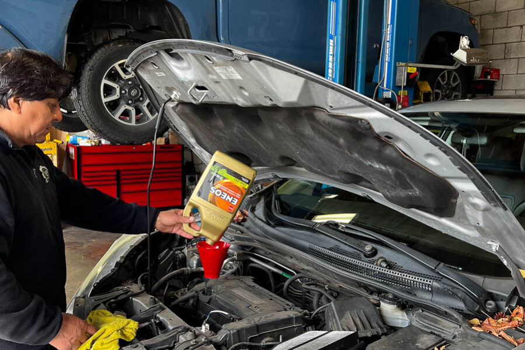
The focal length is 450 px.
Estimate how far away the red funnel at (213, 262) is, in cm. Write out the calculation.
Edges: (218, 240), (217, 278)
Real size ≈ 14.9 cm
Size in the image = √((218 - 217)² + (278 - 240)²) = 38 px
Depth = focal length × real size / size in the image = 450 × 14.9 / 38 = 176.4 cm
